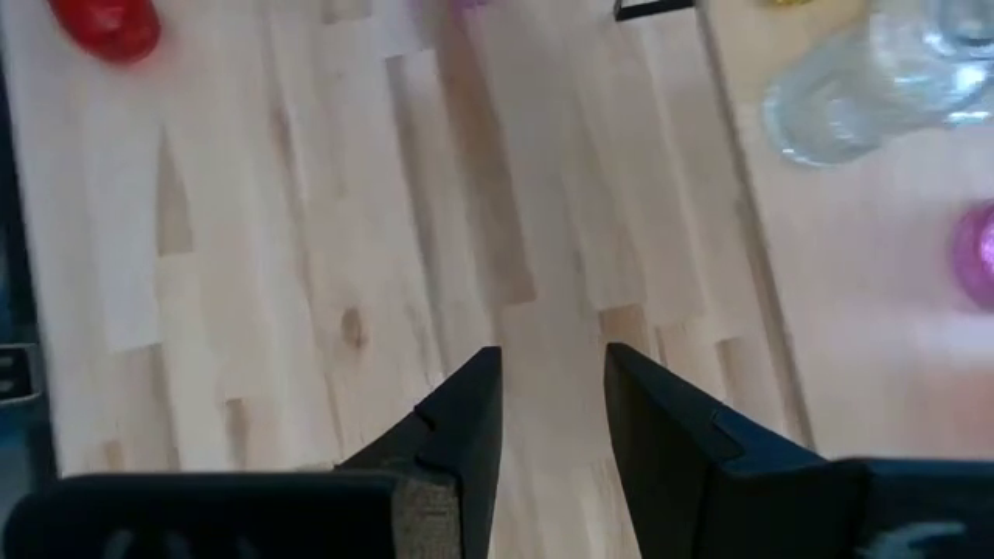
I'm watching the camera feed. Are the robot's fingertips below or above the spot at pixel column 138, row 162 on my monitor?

Below.

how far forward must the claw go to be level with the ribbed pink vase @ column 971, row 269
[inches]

~6.0 inches.

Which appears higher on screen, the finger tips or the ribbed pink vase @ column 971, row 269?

The ribbed pink vase @ column 971, row 269.

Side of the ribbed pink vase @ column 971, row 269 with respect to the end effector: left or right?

Right.

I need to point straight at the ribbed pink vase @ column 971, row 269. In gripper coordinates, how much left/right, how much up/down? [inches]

Right: 9.2 inches, down: 1.2 inches.

